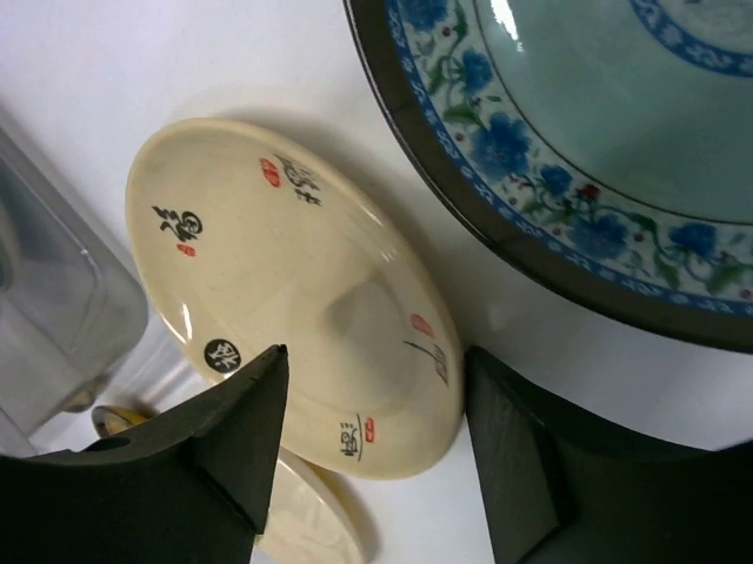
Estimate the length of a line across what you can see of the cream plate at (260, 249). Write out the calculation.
Real size ≈ 14.4 cm
Edges: (140, 151), (450, 442)
Apparent size = √((450 - 140)² + (442 - 151)²) = 425 px
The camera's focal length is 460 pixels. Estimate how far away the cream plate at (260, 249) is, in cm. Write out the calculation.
Distance from the camera = focal length × real size / apparent size = 460 × 14.4 / 425 = 15.6 cm
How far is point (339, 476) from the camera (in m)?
0.238
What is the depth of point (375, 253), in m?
0.139
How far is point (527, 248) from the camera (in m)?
0.103
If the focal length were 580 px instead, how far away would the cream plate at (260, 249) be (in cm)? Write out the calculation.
Distance from the camera = focal length × real size / apparent size = 580 × 14.4 / 425 = 19.7 cm
